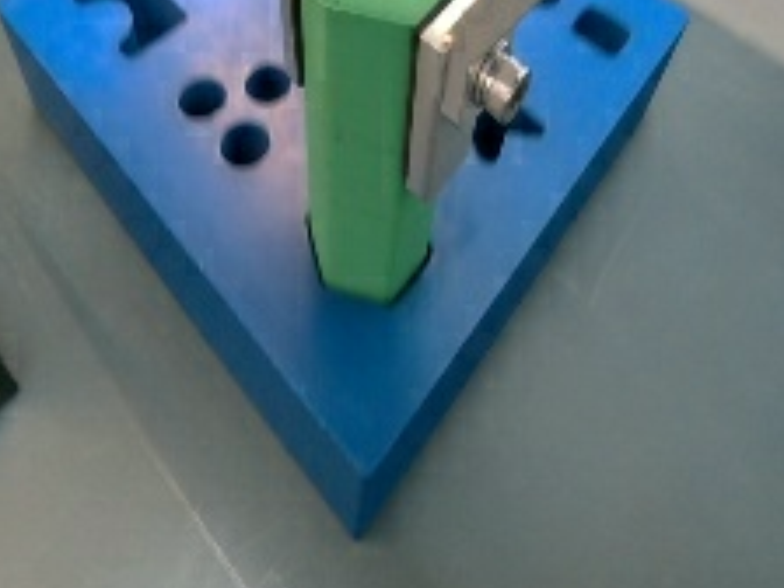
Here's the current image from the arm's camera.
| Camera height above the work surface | 19.8 cm |
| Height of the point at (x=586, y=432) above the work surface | 0.0 cm |
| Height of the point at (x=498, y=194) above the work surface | 4.9 cm |
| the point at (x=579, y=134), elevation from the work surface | 4.9 cm |
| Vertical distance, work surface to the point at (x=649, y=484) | 0.0 cm |
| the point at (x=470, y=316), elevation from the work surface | 4.9 cm |
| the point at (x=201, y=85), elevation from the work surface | 4.8 cm |
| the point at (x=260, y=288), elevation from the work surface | 5.0 cm |
